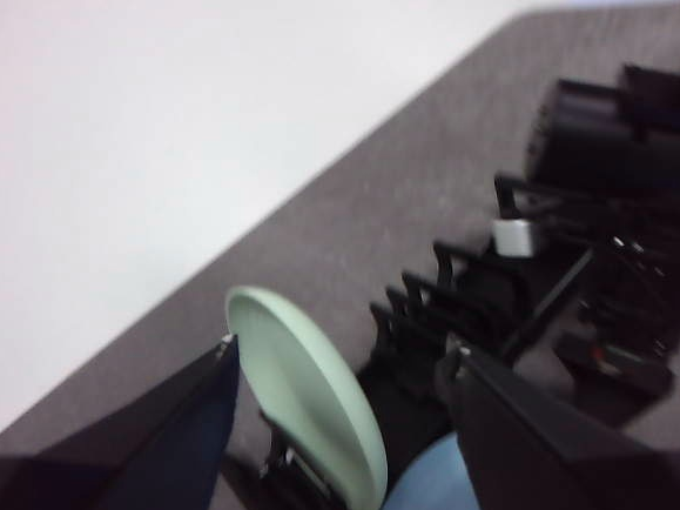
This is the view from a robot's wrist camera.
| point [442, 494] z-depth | 42.8 cm |
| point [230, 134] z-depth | 80.5 cm |
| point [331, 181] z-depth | 86.2 cm |
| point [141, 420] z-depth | 9.0 cm |
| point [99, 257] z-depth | 74.7 cm |
